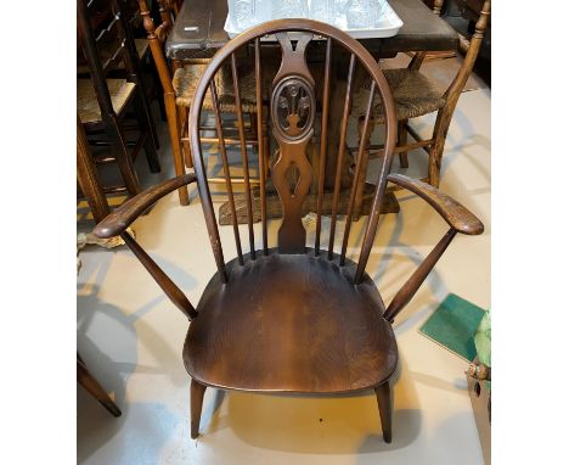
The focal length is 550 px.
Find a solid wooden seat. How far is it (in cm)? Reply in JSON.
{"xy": [291, 328], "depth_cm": 131.8}
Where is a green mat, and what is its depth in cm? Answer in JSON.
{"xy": [455, 326], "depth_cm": 181.0}
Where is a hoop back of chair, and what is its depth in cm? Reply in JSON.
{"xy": [293, 134], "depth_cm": 137.3}
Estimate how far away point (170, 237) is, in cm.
219.2
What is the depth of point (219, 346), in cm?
128.0
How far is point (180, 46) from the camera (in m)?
1.716
